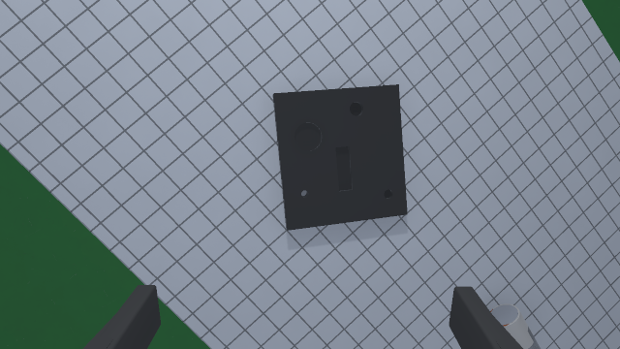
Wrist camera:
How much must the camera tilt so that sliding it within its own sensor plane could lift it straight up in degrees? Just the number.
79
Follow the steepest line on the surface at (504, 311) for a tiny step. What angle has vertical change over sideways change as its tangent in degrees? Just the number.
90
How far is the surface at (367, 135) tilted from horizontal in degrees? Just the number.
0
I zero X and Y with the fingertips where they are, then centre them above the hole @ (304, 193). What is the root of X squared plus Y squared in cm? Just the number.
4
